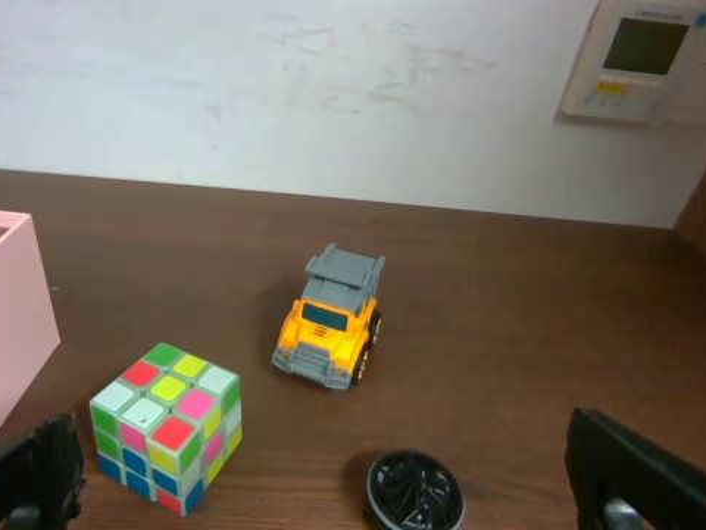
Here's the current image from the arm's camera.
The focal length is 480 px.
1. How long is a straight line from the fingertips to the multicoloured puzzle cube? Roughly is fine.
164 millimetres
